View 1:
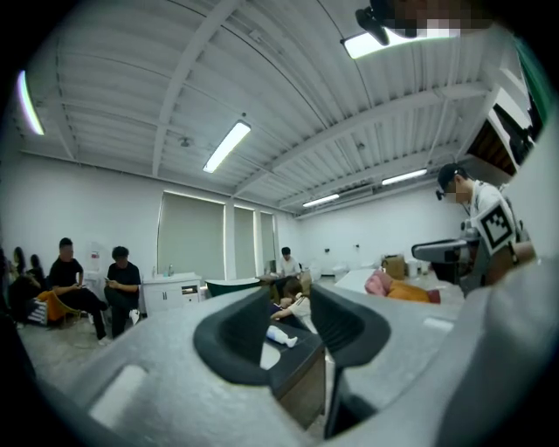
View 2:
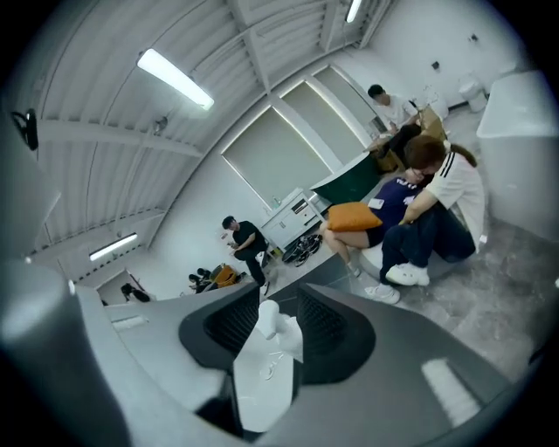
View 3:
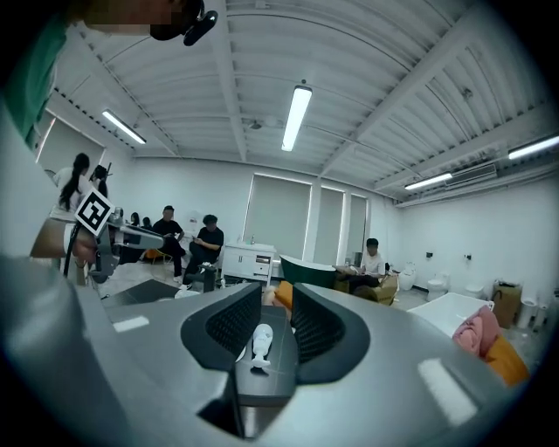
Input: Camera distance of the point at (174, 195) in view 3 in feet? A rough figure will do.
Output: 9 feet from the camera.
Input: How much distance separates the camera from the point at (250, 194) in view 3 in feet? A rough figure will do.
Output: Close to 10 feet.
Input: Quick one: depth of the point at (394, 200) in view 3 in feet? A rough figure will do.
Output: 11 feet.
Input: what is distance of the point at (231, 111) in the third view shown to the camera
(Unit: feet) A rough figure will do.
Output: Maybe 5 feet.
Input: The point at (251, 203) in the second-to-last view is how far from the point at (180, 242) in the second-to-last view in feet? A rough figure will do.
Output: Approximately 8 feet.
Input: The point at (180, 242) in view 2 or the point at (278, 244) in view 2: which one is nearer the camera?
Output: The closer one is the point at (278, 244) in view 2.
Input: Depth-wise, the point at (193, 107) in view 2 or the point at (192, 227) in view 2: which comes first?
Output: The closer one is the point at (193, 107) in view 2.
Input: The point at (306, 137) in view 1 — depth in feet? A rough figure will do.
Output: 6 feet, roughly.
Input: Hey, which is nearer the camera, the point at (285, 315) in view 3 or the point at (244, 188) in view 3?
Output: Pretty sure it's the point at (285, 315) in view 3.
